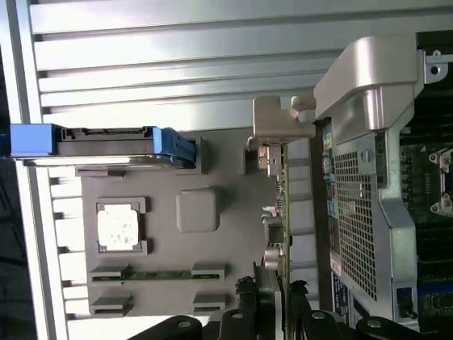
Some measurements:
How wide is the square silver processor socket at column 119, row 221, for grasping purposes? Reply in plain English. Around 48 millimeters across.
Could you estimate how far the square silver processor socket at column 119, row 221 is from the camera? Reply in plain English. The depth is 341 millimeters.
